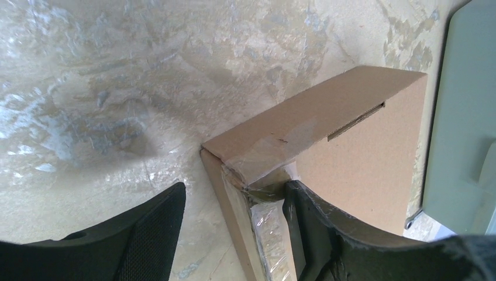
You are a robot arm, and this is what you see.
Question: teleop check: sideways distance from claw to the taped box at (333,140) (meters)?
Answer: 0.059 m right, approximately.

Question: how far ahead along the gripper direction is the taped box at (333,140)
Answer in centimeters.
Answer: Approx. 2.5 cm.

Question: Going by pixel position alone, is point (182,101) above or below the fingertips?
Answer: In the shot, point (182,101) is above the fingertips.

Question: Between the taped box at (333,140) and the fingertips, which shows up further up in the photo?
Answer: The taped box at (333,140) is further up in the photo.

